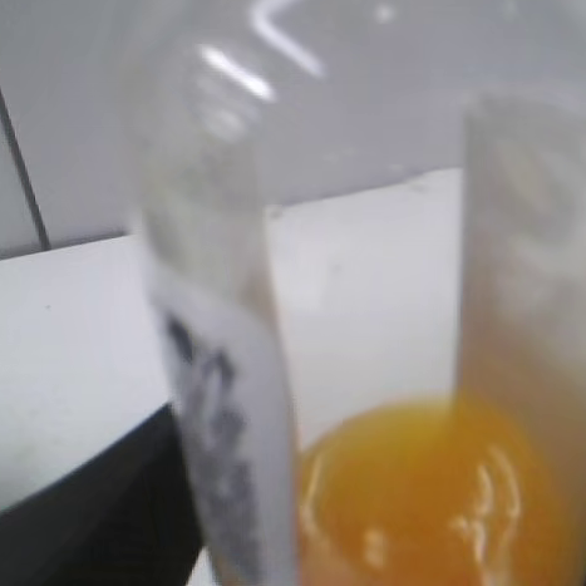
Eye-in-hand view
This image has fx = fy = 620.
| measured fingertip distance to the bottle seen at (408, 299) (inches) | 5 |
